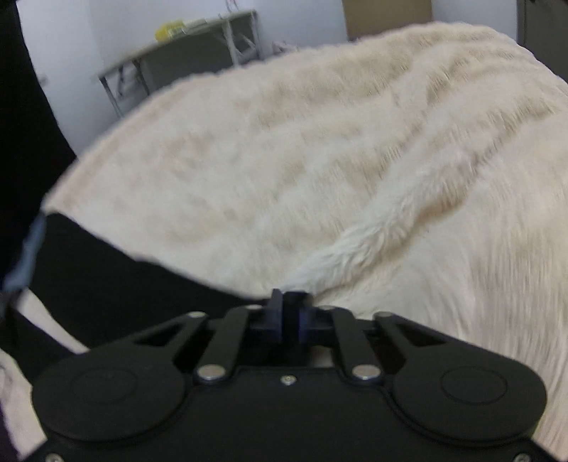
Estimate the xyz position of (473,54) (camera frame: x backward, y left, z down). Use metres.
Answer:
(-0.224, -0.240, -0.235)

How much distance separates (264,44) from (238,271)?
150.4 cm

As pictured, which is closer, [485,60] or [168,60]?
[485,60]

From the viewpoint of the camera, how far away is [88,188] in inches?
14.90

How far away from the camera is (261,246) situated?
0.660 ft

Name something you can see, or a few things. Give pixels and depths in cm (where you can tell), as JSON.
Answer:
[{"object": "blanket", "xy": [319, 160], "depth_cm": 24.6}, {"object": "garment", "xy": [106, 284]}]

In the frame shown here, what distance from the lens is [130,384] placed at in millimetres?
43

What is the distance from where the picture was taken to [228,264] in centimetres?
19.9

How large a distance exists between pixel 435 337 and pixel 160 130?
0.492 metres

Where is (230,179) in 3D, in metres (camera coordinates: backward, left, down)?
(-0.273, 0.067, -0.056)

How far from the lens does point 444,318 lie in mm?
95

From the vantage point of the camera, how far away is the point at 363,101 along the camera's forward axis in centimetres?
31.8

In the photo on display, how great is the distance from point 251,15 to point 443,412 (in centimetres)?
158.8

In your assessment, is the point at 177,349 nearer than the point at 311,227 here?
Yes

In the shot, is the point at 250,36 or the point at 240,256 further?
the point at 250,36

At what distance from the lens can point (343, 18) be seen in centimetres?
103.1

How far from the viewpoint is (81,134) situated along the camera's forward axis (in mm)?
1333

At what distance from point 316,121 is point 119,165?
35.2 cm
